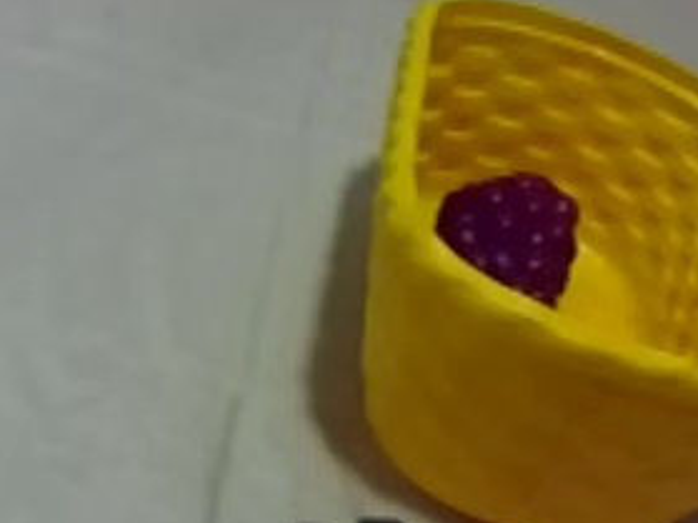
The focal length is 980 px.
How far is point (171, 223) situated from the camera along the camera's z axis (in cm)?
41.7

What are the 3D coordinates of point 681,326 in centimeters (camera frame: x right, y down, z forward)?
(15.8, 3.0, 44.2)

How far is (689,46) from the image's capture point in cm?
66.6

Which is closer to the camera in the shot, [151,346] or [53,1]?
[151,346]

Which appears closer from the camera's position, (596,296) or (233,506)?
(233,506)

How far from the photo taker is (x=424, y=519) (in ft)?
1.12

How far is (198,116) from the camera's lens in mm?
482

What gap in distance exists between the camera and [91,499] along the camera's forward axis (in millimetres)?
306

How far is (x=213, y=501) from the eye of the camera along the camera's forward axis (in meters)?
0.32

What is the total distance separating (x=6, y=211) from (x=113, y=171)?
58 mm

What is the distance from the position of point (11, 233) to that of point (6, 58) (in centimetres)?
13.4

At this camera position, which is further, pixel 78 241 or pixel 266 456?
pixel 78 241

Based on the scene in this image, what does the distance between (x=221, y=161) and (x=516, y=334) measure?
0.753 ft

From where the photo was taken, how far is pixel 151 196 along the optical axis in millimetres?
426

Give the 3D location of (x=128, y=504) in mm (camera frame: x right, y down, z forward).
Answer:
(-73, 79, 309)

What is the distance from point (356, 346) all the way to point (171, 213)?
0.10 metres

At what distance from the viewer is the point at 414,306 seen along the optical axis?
0.29 m

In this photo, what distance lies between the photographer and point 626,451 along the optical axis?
29.2 centimetres

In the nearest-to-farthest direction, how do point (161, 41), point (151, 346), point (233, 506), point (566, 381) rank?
1. point (566, 381)
2. point (233, 506)
3. point (151, 346)
4. point (161, 41)

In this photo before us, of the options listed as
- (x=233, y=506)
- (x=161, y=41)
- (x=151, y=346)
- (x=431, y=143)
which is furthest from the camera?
(x=161, y=41)

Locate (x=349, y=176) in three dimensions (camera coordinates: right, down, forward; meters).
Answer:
(0.000, -0.042, 0.481)

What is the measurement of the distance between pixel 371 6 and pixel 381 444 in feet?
1.18

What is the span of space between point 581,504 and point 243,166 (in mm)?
232
